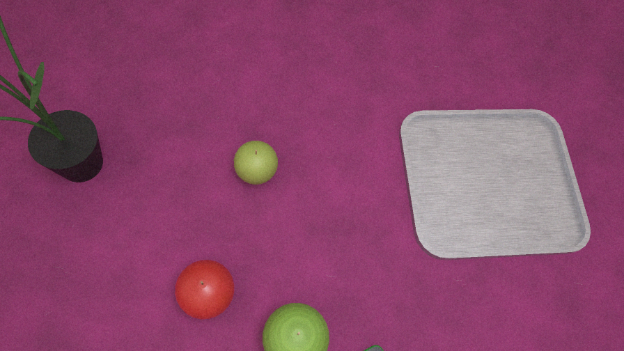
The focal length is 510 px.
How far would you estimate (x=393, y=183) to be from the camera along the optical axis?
74.8cm

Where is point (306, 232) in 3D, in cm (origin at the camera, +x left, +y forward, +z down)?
(0.7, 70.5, 8.0)

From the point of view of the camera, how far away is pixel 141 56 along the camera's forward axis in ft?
2.584

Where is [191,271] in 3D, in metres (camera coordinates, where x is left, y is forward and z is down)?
(0.144, 0.608, 0.115)

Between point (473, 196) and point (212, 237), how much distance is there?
381 mm

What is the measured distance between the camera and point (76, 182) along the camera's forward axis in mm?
697

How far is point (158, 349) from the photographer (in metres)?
0.627

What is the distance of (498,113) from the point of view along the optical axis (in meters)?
0.802

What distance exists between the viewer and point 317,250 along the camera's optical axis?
697mm

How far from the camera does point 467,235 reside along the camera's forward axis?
2.380 ft

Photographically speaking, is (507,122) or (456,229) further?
(507,122)

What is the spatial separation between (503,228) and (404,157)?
175mm

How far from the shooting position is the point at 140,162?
72.0 cm

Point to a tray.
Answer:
(491, 184)

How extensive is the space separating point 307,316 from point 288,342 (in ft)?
0.120

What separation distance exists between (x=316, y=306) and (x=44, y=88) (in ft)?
1.661

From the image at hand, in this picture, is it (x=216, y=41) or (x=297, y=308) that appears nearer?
(x=297, y=308)
